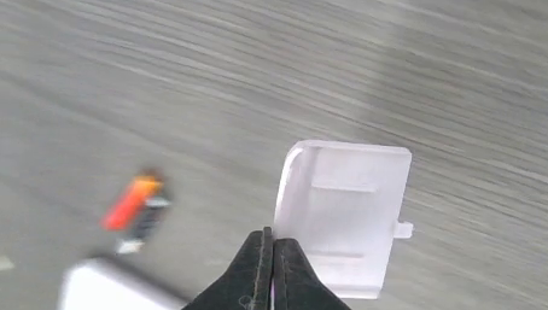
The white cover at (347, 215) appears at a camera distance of 14.2 cm.
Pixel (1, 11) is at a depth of 30.5 cm.
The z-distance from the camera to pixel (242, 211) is 27.5 cm.
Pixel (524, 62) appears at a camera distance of 21.6 cm.
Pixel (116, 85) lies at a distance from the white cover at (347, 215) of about 18.8 cm.
